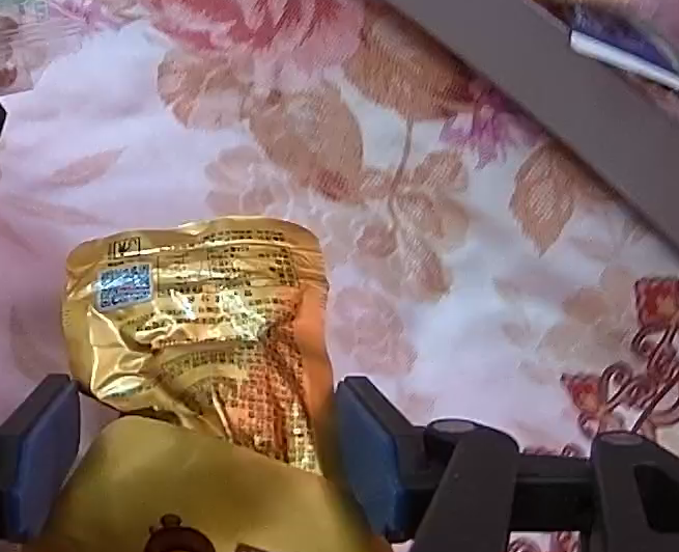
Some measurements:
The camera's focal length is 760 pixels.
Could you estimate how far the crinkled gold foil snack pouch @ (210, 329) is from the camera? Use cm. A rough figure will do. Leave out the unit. 14
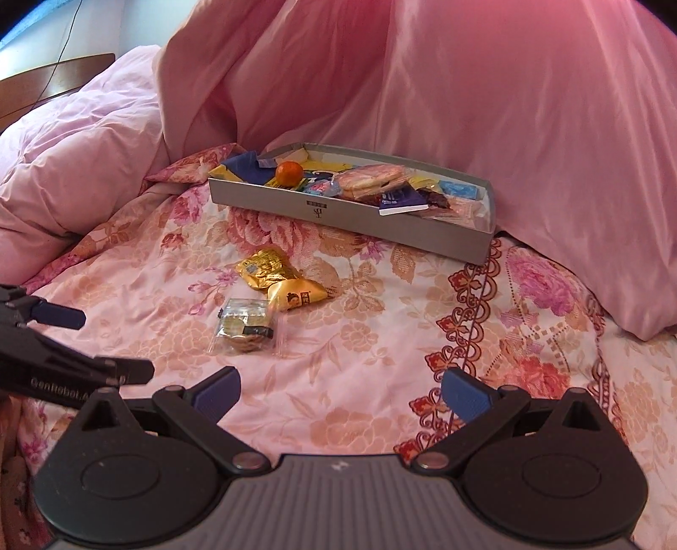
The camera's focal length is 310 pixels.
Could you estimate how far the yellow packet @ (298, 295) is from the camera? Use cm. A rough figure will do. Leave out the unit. 32
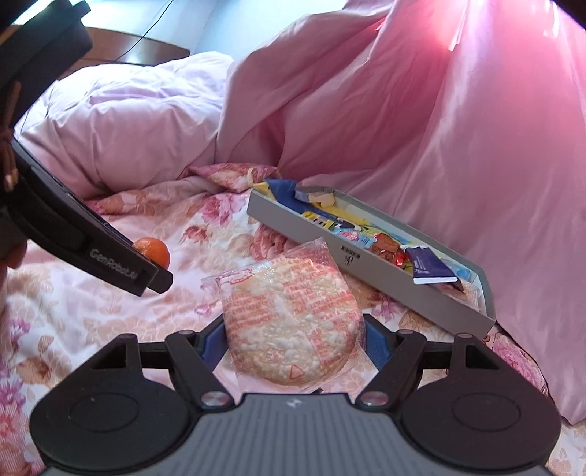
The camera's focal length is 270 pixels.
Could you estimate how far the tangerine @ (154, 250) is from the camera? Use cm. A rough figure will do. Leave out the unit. 18
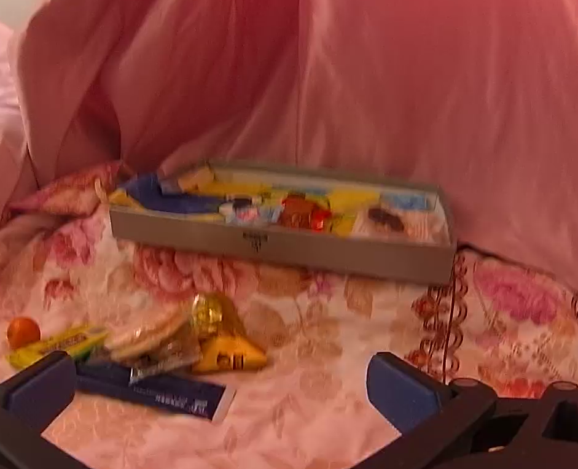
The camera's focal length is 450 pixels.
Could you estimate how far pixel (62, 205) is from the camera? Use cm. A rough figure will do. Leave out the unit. 52
